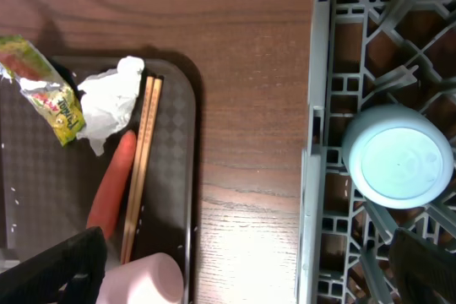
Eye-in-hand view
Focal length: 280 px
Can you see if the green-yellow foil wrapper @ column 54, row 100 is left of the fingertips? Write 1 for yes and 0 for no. 1
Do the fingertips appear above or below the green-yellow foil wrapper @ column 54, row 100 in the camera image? Below.
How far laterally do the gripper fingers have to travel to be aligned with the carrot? 165 millimetres left.
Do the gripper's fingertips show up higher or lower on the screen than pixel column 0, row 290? Higher.
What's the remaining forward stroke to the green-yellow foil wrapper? 247 millimetres.
